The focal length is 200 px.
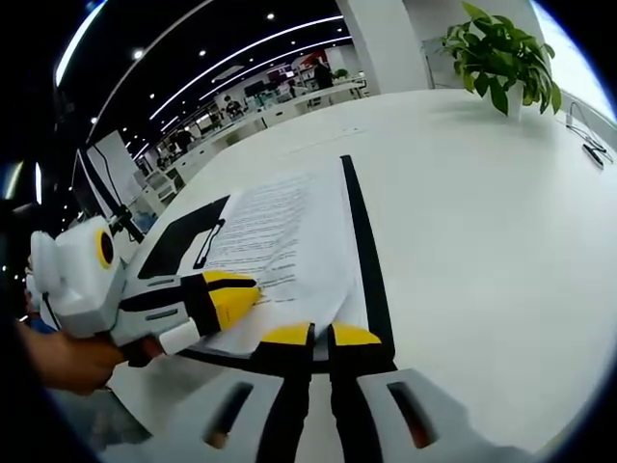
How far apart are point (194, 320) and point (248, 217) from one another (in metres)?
0.178

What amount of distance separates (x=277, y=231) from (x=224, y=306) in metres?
0.110

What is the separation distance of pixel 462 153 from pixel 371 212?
7.72 inches

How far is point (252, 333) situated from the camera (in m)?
0.136

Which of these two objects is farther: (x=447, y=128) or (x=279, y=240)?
(x=447, y=128)

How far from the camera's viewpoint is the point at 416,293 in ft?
0.429

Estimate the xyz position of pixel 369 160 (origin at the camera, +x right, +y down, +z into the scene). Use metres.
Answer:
(0.083, -0.119, 0.296)

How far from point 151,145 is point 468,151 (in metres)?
6.684

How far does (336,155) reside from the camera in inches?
13.64

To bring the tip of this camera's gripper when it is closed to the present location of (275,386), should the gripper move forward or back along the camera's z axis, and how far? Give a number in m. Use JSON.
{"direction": "back", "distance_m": 0.073}

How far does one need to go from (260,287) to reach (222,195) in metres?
0.330

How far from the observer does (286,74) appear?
367.2 cm

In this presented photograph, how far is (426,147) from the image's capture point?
27.7 centimetres

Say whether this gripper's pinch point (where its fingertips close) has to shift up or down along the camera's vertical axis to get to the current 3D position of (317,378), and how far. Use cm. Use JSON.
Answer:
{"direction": "down", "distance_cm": 3.2}

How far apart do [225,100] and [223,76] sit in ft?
2.742

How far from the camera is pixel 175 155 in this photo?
12.019 feet

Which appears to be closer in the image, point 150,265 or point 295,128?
point 150,265

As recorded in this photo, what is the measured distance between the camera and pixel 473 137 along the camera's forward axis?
26.1 cm

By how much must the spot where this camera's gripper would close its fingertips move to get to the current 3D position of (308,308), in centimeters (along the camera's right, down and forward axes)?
(-0.9, -1.1, 1.2)

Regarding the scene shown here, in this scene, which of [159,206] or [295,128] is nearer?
[295,128]

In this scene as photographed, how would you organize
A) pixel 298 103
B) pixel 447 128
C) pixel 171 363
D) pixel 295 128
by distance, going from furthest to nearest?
pixel 298 103
pixel 295 128
pixel 447 128
pixel 171 363

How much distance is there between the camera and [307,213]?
0.750 feet

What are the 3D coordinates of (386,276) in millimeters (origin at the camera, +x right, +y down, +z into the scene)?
(54, 31, 151)

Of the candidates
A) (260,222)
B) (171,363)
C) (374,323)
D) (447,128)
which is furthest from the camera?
(447,128)

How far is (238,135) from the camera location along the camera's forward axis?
2.852 metres

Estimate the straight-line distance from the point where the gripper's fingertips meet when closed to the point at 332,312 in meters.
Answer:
0.014

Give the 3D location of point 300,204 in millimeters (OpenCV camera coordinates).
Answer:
(-20, -40, 248)
